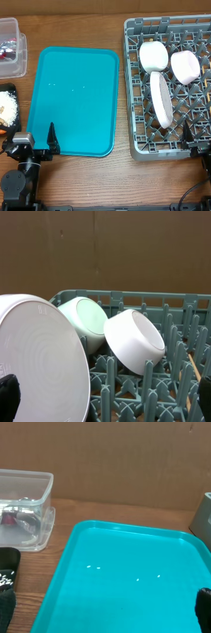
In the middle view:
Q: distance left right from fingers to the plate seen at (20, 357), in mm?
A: 81mm left or so.
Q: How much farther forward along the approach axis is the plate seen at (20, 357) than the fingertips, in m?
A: Roughly 0.067m ahead of the tips.
